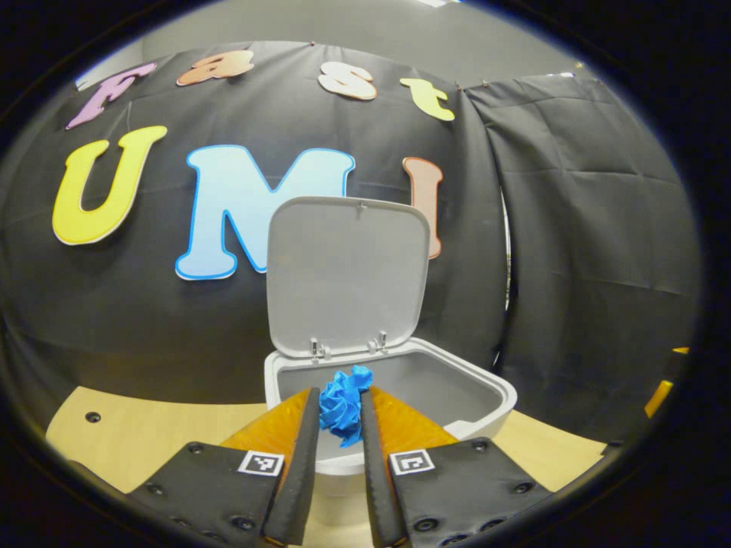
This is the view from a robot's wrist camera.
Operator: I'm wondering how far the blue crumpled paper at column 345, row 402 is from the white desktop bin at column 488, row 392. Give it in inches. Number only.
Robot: 6.6
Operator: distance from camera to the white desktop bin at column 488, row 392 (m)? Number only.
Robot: 0.197
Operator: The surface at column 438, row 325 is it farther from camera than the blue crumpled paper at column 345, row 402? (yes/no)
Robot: yes
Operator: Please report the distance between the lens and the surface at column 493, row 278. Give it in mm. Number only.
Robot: 794
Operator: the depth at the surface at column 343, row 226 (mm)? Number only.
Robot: 281
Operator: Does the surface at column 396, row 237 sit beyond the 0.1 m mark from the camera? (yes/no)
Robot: yes
